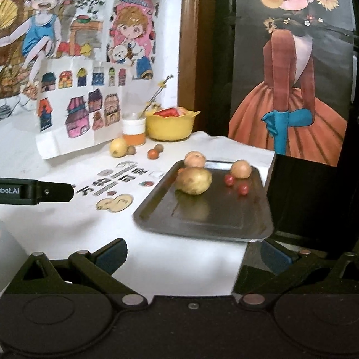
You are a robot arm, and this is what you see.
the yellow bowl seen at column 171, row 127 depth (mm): 691
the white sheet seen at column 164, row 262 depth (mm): 242
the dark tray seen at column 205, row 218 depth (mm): 322
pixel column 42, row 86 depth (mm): 389
